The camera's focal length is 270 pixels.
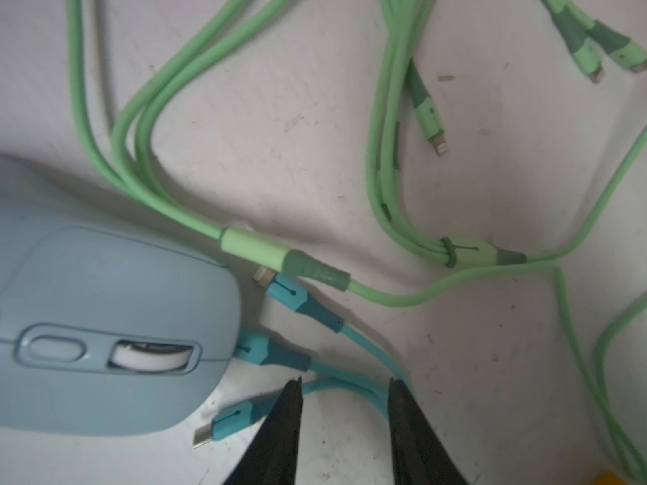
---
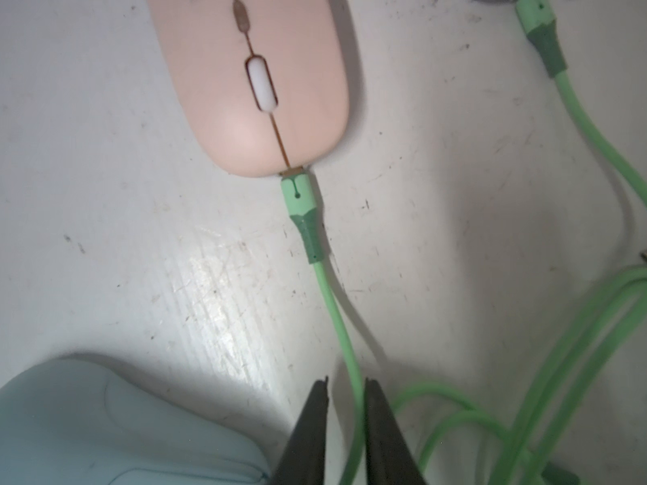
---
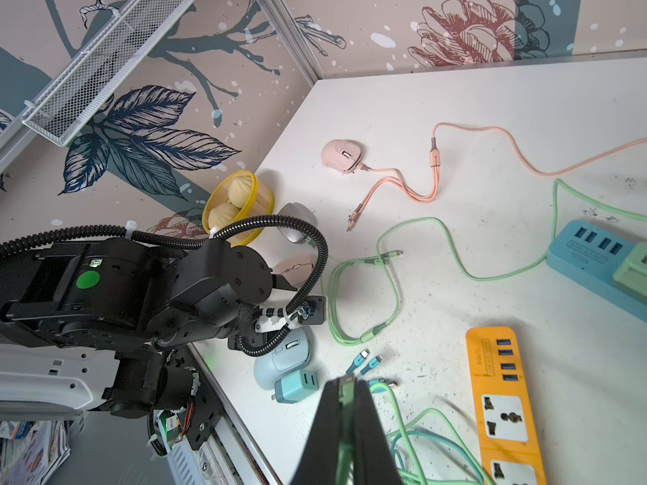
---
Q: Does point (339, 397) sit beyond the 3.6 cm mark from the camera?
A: yes
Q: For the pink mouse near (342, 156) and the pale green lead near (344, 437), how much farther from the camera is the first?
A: The pink mouse near (342, 156) is farther by 47 cm.
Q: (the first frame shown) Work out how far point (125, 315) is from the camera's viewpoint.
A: I'd say 8 cm.
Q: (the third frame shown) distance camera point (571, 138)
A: Its depth is about 34 cm.
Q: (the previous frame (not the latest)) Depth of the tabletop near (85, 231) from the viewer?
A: Roughly 11 cm from the viewpoint.
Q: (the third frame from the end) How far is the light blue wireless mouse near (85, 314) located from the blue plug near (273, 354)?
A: I get 6 cm.
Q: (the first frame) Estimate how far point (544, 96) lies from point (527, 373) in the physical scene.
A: Estimated: 13 cm.
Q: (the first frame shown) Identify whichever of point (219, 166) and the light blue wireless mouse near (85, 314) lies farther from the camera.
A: Point (219, 166), I'd say.
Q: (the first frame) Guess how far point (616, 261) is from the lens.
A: About 13 cm.
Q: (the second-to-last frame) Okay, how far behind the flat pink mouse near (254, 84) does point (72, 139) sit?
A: It's 2 cm deeper.
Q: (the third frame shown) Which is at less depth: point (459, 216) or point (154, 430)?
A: Point (459, 216), I think.
